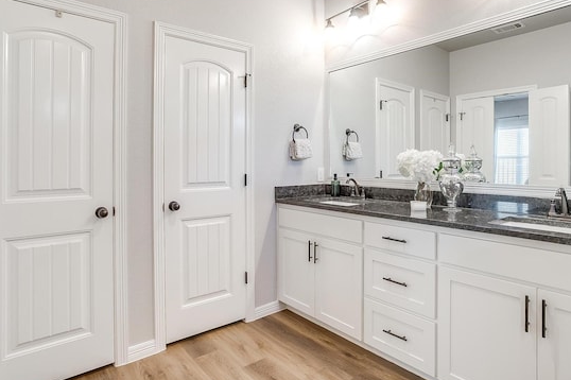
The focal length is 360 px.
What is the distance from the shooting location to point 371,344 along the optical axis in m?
2.12

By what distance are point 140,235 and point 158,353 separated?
0.74 meters

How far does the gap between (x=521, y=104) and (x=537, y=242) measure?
94 centimetres

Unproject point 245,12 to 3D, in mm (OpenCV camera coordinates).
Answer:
(-292, -1313, 2619)

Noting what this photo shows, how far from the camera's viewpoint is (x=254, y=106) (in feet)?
8.77

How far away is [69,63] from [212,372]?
1.86m

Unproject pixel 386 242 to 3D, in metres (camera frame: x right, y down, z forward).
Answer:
(0.57, 0.29, 2.00)

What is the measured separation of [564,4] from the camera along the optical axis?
1.71 metres

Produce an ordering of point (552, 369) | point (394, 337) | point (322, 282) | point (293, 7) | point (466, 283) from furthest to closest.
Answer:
1. point (293, 7)
2. point (322, 282)
3. point (394, 337)
4. point (466, 283)
5. point (552, 369)

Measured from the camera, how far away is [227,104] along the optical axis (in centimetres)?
254

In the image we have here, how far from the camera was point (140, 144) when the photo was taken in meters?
2.20

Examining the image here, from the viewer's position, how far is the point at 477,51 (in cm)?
211

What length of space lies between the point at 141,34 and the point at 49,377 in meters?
1.97

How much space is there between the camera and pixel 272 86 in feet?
9.10

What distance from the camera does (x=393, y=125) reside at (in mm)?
2638

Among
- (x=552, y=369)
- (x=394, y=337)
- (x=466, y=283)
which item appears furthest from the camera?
(x=394, y=337)

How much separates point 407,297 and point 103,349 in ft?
5.70

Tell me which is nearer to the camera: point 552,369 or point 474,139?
point 552,369

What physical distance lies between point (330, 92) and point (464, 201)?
4.77ft

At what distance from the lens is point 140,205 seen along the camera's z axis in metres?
2.23

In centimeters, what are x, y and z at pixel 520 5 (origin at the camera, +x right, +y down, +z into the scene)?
(128, -100, 185)

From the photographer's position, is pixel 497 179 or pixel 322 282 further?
pixel 322 282
